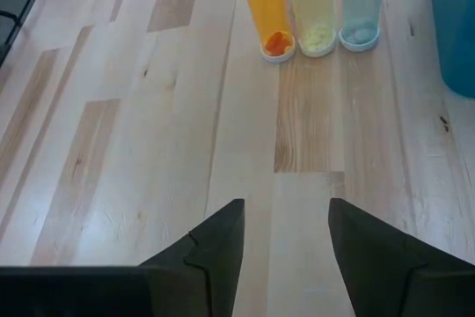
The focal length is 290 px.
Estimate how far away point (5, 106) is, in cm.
28.5
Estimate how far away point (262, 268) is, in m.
0.163
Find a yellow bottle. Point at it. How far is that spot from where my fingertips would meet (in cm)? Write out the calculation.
Where the fingertips would meet: pixel (289, 209), depth ≈ 10.9 cm
Yellow bottle: pixel (275, 18), depth ≈ 19.1 cm
Forward = object depth − fingertip depth = 19.1 − 10.9 = 8.2 cm
Right of the fingertips ≈ -0.1 cm
Down from the fingertips ≈ -11.3 cm
Distance = √(forward² + right² + down²) = √(8.2² + (-0.1)² + (-11.3)²) = 14.0 cm
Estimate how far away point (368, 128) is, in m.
0.180
